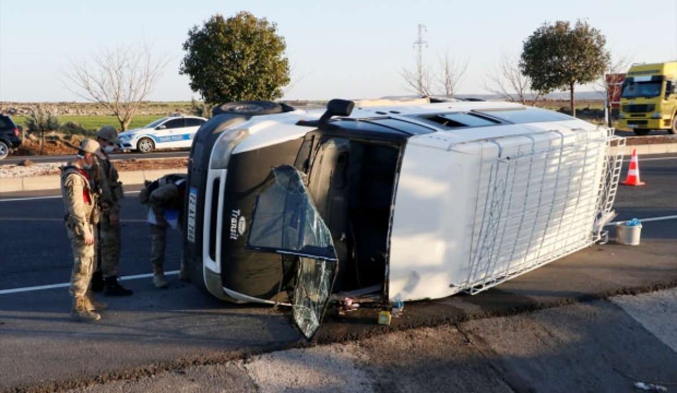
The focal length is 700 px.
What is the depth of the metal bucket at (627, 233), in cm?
843.8
